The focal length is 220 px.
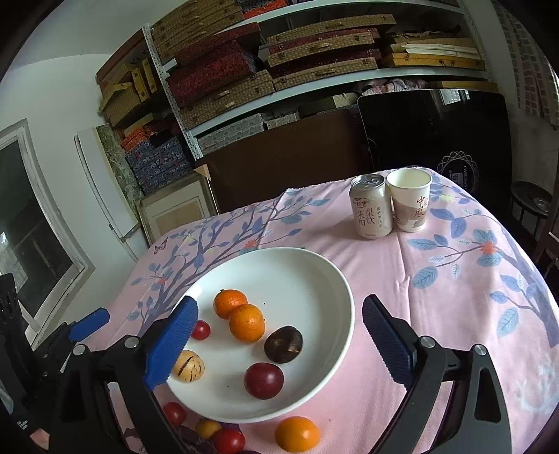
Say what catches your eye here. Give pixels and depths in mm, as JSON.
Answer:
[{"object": "dark brown wrinkled fruit", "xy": [283, 343], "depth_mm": 199}]

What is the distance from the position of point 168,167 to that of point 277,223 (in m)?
1.169

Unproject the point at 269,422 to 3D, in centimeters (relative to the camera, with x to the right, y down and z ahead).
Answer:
(-1.1, 18.2, 15.4)

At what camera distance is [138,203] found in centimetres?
128.0

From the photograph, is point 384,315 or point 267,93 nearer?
point 384,315

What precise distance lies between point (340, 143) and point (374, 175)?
0.749 metres

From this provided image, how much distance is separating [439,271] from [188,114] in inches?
49.67

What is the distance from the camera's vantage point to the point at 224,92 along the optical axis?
0.877 m

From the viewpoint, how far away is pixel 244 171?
1112mm

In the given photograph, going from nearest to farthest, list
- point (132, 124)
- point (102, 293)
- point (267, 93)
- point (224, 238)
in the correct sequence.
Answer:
point (224, 238) → point (267, 93) → point (102, 293) → point (132, 124)

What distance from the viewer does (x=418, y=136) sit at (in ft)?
2.514

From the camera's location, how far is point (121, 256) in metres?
1.163

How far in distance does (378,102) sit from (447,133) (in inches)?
15.18

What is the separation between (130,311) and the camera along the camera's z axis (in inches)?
14.76

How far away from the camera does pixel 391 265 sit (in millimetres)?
264

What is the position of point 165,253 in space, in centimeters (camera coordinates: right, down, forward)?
(-33.1, 4.2, 55.2)

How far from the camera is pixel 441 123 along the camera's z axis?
2.277 feet

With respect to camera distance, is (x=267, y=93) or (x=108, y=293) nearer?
(x=267, y=93)
